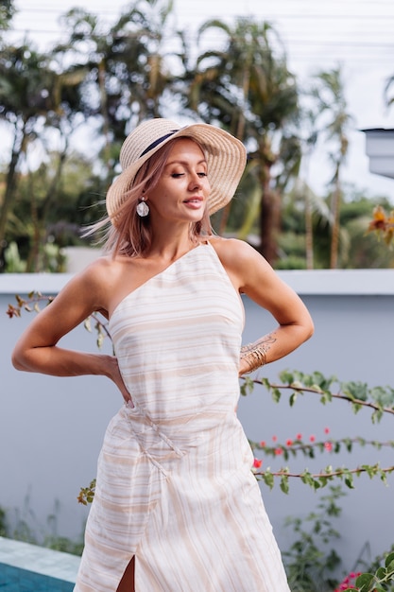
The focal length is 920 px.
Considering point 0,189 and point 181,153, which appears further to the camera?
point 0,189

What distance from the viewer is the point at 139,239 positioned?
2.10 metres

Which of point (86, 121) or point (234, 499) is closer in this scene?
point (234, 499)

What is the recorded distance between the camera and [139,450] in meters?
1.98

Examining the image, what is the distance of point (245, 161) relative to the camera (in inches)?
87.7

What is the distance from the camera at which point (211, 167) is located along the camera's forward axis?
2.22 meters

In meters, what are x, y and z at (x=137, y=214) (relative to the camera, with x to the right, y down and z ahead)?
(-0.14, -0.19, 2.11)

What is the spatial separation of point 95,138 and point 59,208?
2.12m

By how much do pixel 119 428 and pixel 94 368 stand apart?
0.17m

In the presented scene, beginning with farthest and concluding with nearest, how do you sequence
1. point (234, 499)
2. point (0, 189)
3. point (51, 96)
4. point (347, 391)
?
1. point (0, 189)
2. point (51, 96)
3. point (347, 391)
4. point (234, 499)

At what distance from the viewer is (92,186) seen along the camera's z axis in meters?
21.9

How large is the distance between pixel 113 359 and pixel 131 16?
20.3m

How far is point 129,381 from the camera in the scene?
1968 millimetres

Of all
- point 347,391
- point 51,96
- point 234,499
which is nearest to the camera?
point 234,499

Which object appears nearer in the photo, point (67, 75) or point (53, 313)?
point (53, 313)

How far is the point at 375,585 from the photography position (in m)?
2.71

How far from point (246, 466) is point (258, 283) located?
413 millimetres

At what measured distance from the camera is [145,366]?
6.34 ft

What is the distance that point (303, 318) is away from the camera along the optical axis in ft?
7.21

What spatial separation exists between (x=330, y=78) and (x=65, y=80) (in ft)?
23.6

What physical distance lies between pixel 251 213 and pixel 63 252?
4950 millimetres

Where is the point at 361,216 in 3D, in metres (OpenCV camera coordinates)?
(6.44, -3.13, 35.91)

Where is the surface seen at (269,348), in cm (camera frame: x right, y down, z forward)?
(17, 13, 219)
